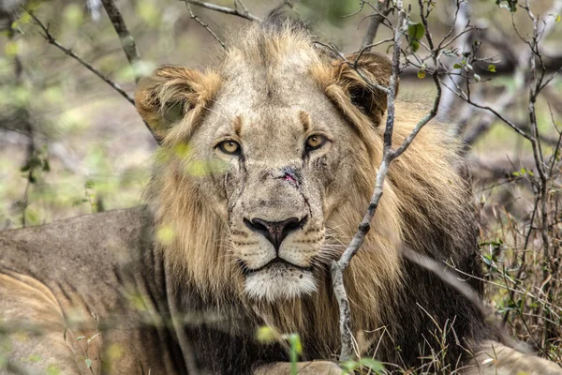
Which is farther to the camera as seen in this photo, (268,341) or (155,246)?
(155,246)

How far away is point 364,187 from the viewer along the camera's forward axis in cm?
860

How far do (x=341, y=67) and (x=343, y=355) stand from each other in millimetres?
1947

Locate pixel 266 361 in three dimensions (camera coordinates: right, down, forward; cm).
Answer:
(-8, 93, 874)

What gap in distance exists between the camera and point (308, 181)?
26.3 feet

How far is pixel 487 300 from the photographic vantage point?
10.3m

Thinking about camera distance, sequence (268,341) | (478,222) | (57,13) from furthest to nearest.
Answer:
(57,13), (478,222), (268,341)

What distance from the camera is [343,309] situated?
7312mm

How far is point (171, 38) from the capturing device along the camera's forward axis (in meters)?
17.5

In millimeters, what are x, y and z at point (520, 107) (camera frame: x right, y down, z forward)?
(2760, -923, 18922)

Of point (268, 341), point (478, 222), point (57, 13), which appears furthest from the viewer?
point (57, 13)

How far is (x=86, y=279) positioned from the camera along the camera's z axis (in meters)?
10.6

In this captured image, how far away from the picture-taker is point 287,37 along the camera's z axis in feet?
29.8

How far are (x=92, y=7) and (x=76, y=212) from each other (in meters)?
5.27

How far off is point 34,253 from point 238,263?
2.75 m

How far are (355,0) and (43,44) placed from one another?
641 cm

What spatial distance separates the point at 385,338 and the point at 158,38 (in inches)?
430

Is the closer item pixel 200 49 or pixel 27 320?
pixel 27 320

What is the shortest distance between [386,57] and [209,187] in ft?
3.95

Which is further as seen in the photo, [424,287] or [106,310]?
[106,310]

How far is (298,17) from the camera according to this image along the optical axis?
10.7 m

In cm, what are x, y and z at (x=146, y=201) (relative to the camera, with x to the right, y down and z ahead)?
(-81, 8, 990)

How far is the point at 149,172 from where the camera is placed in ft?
34.9
